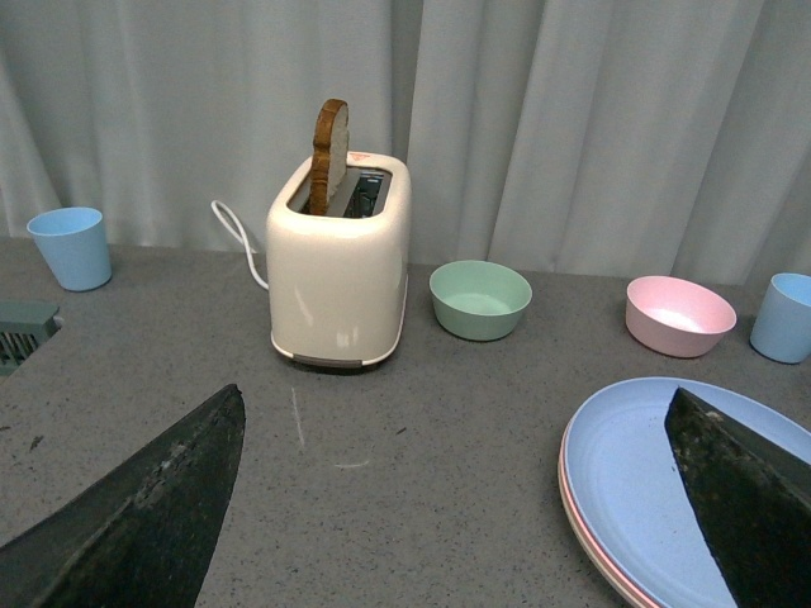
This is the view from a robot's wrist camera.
| fingertips → the blue plate seen at (634,481) | 14.9 inches. |
